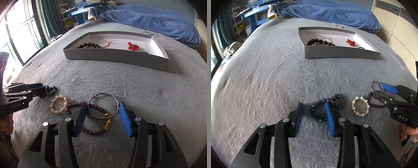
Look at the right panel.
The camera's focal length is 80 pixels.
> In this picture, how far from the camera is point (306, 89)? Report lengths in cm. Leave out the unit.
13.9
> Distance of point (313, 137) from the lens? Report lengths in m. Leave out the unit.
0.094
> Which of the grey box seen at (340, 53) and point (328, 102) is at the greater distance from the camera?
grey box seen at (340, 53)
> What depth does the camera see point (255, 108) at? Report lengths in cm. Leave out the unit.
10.6
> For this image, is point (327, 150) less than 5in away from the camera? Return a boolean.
true
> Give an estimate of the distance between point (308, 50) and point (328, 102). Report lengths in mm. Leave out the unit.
119
